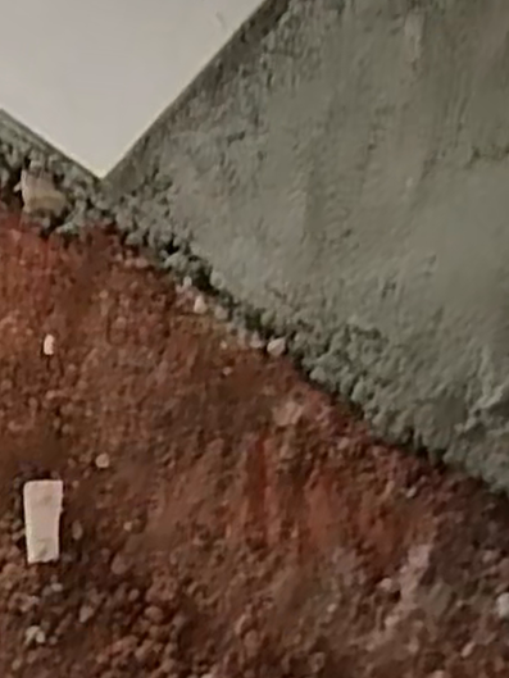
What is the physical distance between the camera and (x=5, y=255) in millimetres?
999

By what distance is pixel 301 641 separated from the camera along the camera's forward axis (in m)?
0.892

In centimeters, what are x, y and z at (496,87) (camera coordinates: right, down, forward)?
(26.1, -27.0, 102.6)

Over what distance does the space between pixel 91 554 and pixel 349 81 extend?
546mm

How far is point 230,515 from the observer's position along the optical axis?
36.40 inches

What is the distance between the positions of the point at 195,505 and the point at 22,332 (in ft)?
0.776

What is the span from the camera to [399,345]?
950 mm

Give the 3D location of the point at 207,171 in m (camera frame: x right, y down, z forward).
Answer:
(-0.049, -0.174, 0.994)

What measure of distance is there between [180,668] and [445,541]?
0.257 m

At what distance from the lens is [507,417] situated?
929 millimetres

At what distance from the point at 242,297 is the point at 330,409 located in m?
0.137

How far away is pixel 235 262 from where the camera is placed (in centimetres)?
97.4

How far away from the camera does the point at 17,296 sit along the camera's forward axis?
38.68 inches

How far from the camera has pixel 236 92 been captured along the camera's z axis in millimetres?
1018

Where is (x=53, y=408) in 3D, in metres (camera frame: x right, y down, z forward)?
(-0.193, 0.064, 0.947)

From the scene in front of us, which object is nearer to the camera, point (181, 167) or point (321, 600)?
point (321, 600)

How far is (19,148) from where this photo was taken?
3.317ft

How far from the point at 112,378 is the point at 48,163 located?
23.9 cm

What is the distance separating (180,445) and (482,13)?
0.574m
